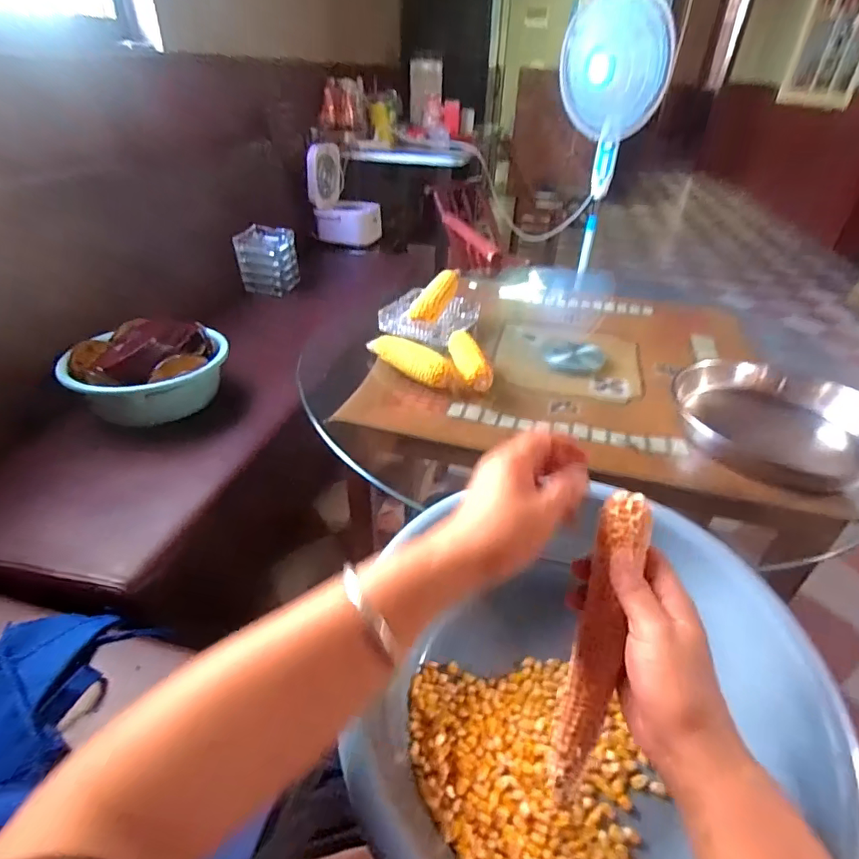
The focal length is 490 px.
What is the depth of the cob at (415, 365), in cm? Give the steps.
Opposite edges: (366, 344), (453, 382)
Actual size ≈ 15.0 cm
Size in the image = √((453 − 366)² + (382 − 344)²) = 95 px
Depth = focal length × actual size / size in the image = 490 × 15.0 / 95 = 77.4 cm
